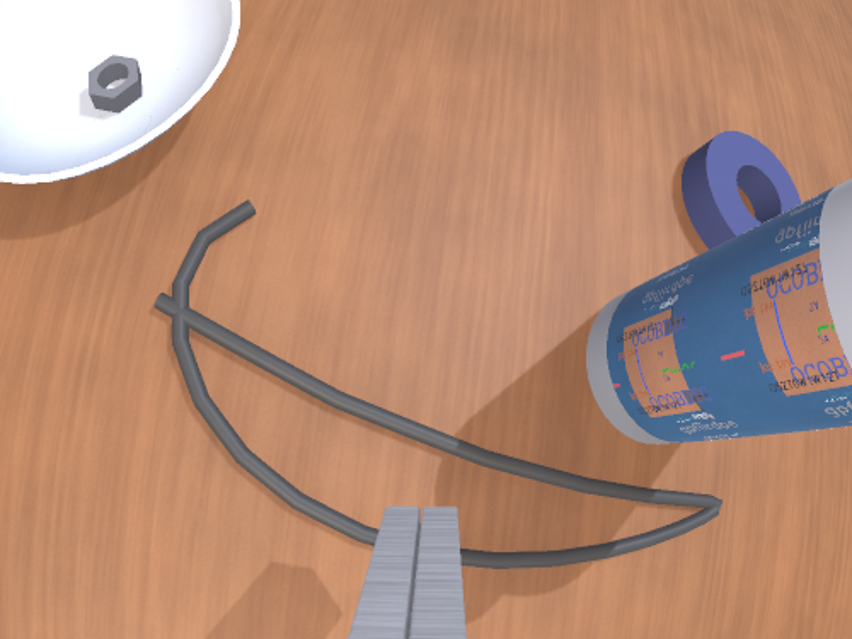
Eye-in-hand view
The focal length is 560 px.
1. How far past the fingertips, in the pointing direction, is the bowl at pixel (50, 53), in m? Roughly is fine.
0.09 m
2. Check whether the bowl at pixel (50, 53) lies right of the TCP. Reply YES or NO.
NO
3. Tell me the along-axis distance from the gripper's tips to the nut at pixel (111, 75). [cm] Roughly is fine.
9 cm
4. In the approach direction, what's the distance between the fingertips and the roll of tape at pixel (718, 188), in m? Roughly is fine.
0.13 m
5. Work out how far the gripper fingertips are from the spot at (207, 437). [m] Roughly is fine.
0.08 m
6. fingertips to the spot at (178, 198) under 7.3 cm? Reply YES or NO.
NO
